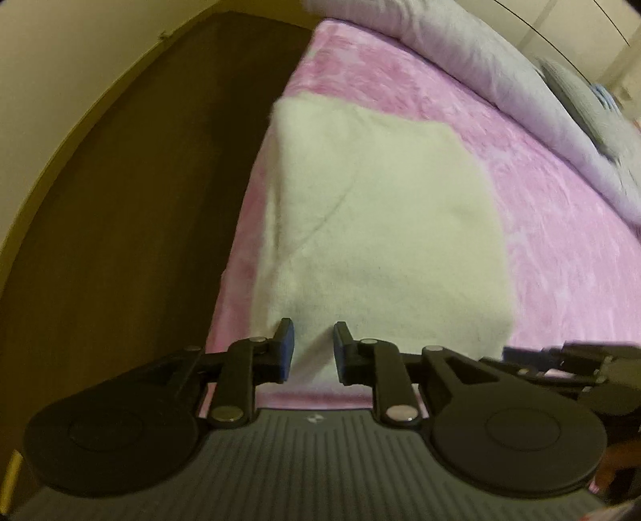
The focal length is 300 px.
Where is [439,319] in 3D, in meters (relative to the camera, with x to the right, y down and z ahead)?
(0.086, 0.042, 0.194)

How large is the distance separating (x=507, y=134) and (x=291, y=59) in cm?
119.8

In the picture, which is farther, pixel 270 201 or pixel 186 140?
pixel 186 140

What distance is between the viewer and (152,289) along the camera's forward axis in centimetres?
71.2

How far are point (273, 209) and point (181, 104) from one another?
1093mm

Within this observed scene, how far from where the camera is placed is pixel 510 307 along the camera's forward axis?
22.3 cm

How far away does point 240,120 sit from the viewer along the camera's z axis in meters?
1.023

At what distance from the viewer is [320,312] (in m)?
0.167

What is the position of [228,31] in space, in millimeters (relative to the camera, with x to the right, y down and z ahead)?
(-497, -1290, 1282)

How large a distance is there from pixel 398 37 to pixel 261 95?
75.2 centimetres

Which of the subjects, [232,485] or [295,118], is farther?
[295,118]

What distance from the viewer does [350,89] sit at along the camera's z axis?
0.380 meters

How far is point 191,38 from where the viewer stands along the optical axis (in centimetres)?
117.8

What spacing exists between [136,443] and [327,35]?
0.633 meters

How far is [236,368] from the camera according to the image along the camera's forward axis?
8.4 cm

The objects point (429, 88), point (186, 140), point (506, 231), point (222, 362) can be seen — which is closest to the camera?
point (222, 362)

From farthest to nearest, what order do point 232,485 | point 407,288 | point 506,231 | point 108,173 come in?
1. point 108,173
2. point 506,231
3. point 407,288
4. point 232,485

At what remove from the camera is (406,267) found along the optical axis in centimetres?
19.7

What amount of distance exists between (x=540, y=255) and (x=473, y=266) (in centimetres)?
27.9

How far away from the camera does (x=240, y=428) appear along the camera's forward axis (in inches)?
2.25

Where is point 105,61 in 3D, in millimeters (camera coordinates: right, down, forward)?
(-776, -726, 705)

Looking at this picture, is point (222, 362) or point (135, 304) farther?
point (135, 304)

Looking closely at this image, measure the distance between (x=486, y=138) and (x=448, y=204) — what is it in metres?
0.356
